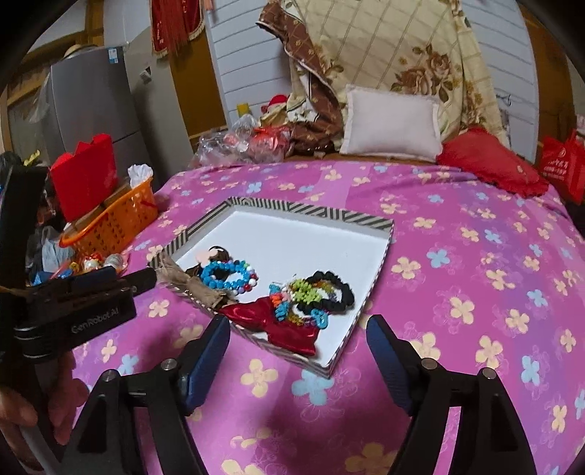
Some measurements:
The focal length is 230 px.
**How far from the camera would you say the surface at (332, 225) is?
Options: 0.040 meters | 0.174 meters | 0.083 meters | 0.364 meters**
0.364 meters

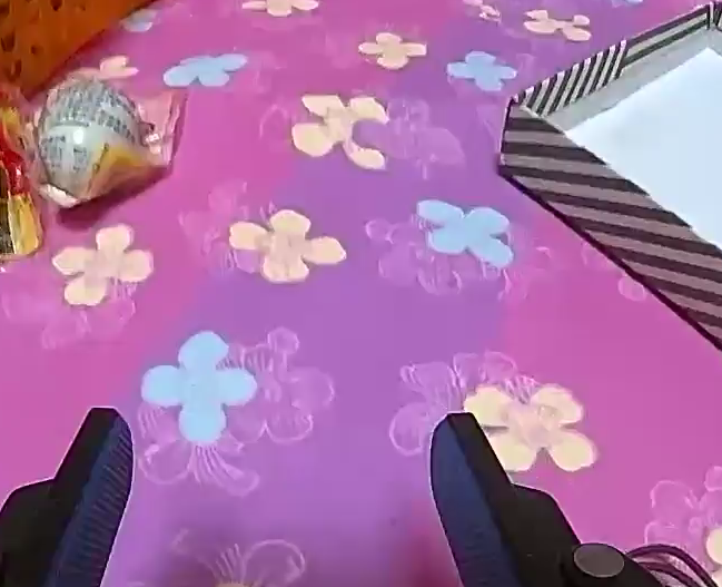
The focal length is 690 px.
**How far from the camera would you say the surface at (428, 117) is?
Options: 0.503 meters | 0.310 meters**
0.310 meters

